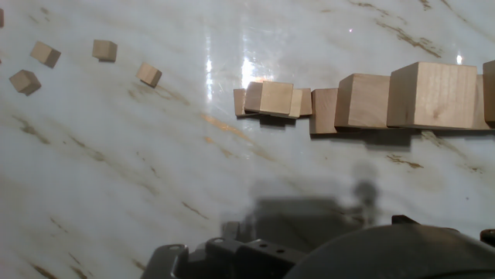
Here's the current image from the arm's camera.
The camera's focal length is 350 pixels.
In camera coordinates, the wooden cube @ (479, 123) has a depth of 0.38 m.
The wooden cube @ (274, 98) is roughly 0.03 m across.
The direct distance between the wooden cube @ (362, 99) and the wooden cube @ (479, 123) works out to 0.16 m.
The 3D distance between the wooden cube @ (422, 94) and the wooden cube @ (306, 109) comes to 0.14 m.
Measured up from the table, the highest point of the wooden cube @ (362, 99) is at 0.10 m.
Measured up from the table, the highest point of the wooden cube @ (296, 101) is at 0.07 m.
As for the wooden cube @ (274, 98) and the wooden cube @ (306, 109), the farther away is the wooden cube @ (306, 109).
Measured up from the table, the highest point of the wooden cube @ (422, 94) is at 0.15 m.
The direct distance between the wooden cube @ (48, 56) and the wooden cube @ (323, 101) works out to 0.32 m.
